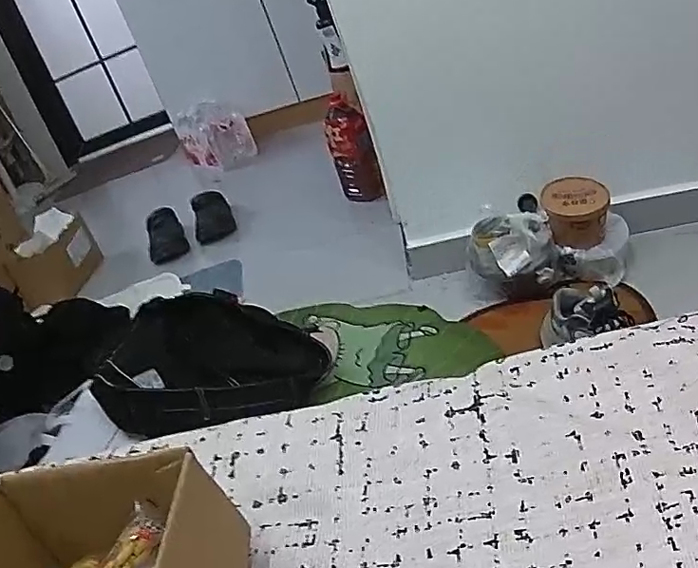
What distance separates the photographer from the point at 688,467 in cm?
38.0

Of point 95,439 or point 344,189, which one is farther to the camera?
point 344,189

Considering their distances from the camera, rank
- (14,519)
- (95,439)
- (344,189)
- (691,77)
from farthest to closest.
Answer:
(344,189) → (691,77) → (95,439) → (14,519)

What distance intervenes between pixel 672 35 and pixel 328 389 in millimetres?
979

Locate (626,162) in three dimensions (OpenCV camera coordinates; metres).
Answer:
(0.581, -0.270, 1.404)

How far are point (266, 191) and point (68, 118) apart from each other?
1.521 metres

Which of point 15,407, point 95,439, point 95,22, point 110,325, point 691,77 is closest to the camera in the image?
point 95,439

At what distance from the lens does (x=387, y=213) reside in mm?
1802

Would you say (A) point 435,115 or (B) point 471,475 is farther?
(A) point 435,115

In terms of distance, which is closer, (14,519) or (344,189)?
(14,519)

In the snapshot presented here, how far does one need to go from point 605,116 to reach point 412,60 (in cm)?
40.1

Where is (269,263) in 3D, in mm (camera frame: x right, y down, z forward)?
(-198, -53, 1776)

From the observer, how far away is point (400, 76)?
1.366m

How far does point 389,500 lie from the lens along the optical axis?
44.1 centimetres

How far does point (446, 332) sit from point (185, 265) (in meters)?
0.859

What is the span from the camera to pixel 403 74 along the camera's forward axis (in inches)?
53.68

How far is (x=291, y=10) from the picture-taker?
2.387 m

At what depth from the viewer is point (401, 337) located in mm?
1359

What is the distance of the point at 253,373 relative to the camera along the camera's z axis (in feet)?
3.881

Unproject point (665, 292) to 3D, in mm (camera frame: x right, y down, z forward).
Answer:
(608, -5, 1276)

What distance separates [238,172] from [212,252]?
55.1cm

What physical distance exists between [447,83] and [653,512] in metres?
1.131

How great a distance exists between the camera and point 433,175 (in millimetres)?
1470
